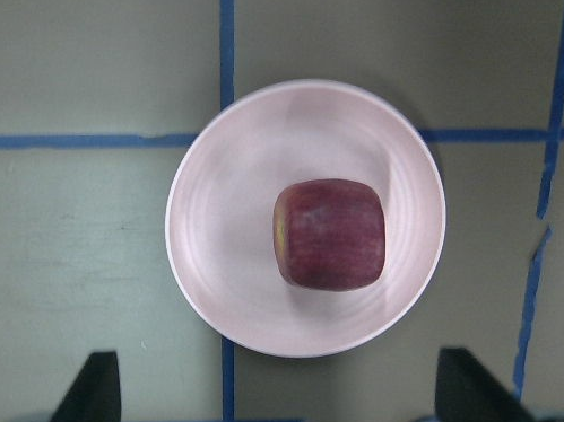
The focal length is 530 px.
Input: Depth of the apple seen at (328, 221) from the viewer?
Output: approximately 320 millimetres
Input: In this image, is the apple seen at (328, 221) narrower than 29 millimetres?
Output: no
